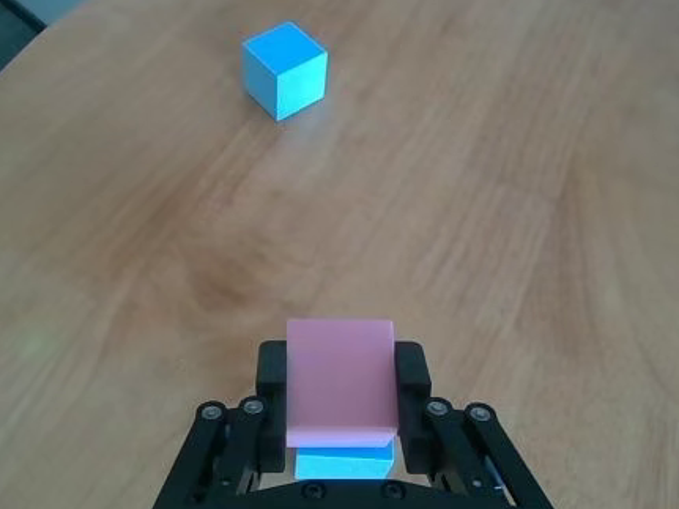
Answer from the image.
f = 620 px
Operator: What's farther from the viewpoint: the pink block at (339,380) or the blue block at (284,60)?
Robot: The blue block lies farther out.
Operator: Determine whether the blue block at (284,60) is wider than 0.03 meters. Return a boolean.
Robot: True
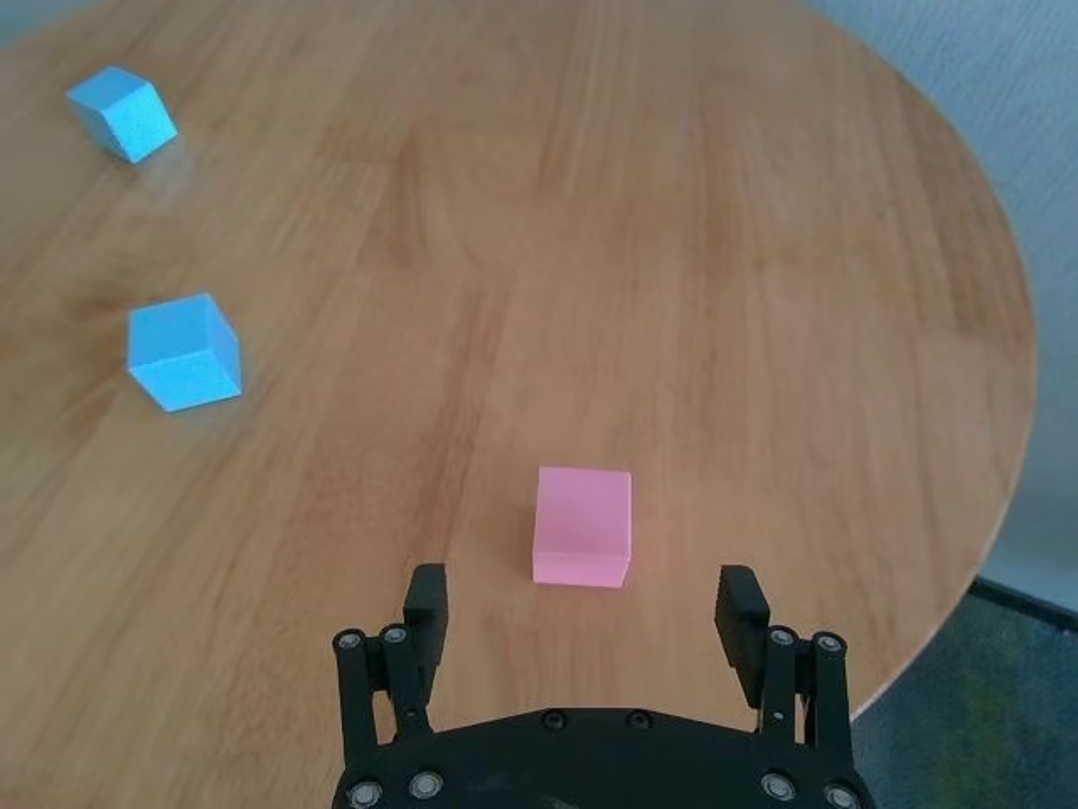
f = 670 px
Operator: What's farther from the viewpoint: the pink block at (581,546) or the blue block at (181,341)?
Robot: The blue block lies farther out.
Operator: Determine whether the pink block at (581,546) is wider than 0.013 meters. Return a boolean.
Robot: True
